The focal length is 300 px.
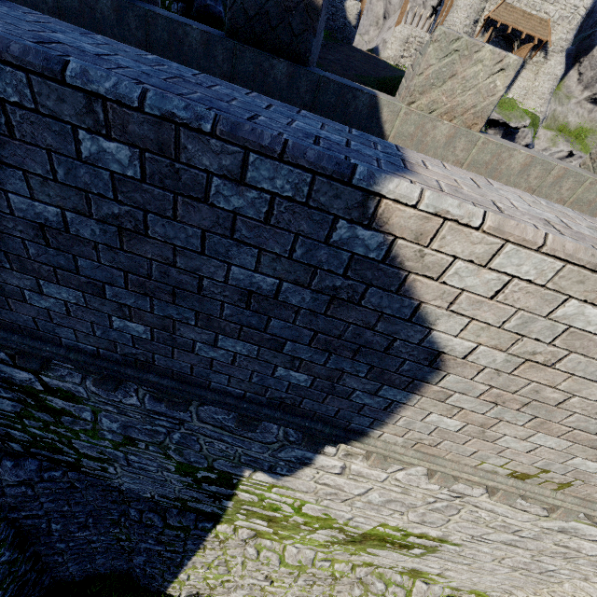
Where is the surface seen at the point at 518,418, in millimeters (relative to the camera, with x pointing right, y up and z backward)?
(1945, -1061, -2643)

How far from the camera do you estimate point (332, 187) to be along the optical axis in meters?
1.61

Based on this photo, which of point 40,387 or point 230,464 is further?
point 230,464

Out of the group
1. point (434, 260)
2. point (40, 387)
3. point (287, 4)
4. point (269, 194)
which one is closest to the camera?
point (269, 194)

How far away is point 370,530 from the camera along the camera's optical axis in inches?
271

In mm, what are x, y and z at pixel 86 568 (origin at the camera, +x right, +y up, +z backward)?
(-7115, -9054, -10008)

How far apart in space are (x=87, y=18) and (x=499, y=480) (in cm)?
834

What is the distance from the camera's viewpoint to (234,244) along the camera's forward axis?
1.93m

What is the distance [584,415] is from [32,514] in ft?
40.0

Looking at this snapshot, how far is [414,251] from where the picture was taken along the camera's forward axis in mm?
1776

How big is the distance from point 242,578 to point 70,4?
14.9m

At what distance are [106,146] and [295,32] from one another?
14.2 feet

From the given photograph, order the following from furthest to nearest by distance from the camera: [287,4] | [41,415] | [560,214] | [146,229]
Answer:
[41,415]
[287,4]
[560,214]
[146,229]

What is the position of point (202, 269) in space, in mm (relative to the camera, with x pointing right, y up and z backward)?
(-672, 206, -2098)

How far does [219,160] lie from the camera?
161 cm

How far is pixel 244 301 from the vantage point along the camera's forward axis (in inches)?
88.0

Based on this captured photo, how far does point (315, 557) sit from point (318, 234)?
10.9m

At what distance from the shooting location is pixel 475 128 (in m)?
4.88

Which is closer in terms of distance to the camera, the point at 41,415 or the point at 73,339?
the point at 73,339

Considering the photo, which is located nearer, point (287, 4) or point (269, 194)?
point (269, 194)

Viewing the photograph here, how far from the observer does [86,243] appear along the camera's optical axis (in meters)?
2.11

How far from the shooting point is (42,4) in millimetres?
4473

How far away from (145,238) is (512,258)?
2280 mm
